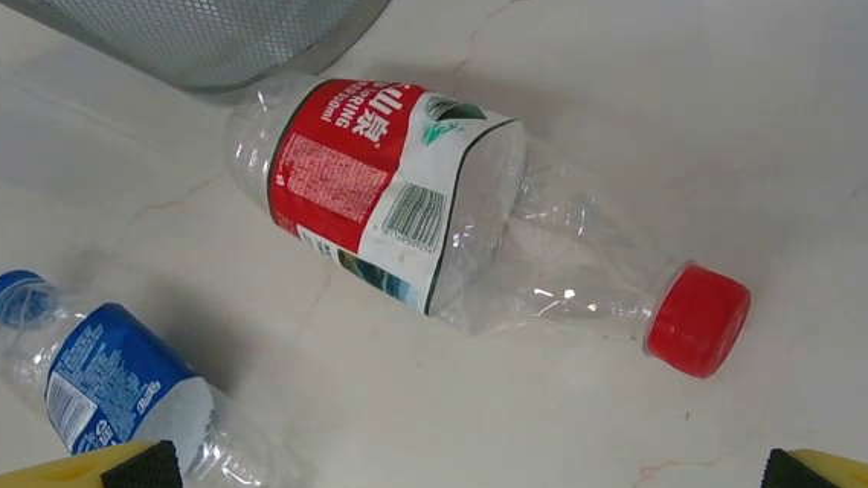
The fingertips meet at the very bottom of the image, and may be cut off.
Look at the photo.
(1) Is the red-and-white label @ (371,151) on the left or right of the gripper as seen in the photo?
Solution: left
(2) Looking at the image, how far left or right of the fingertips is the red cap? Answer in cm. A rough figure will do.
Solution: 7cm right
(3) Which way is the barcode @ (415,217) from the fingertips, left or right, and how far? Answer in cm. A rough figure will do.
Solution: 2cm left
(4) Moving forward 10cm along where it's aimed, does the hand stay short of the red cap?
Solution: no
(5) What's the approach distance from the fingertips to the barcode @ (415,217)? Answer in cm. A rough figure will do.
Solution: 14cm
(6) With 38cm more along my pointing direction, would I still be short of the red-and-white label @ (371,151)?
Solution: no
